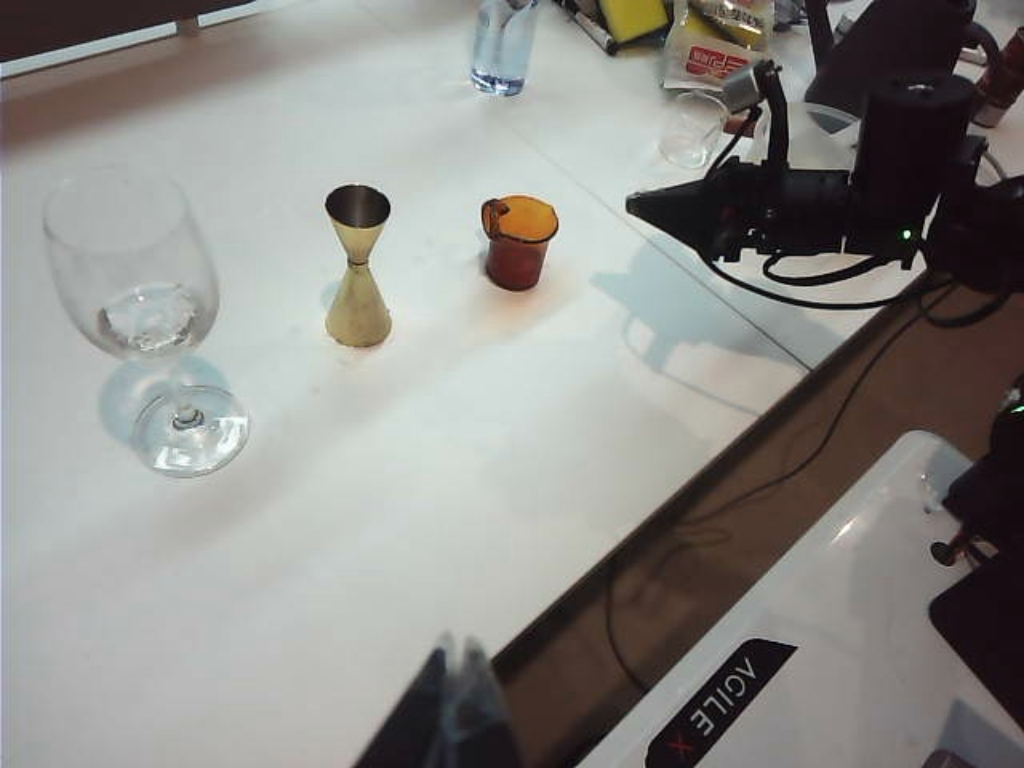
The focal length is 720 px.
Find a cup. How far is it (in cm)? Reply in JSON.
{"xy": [520, 223], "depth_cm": 63.4}
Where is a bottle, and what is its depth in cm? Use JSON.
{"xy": [506, 76], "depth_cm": 79.9}
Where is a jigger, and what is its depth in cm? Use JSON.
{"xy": [357, 208], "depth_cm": 50.5}
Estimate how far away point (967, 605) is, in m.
0.526
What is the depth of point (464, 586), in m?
0.484
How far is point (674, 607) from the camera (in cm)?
125.9
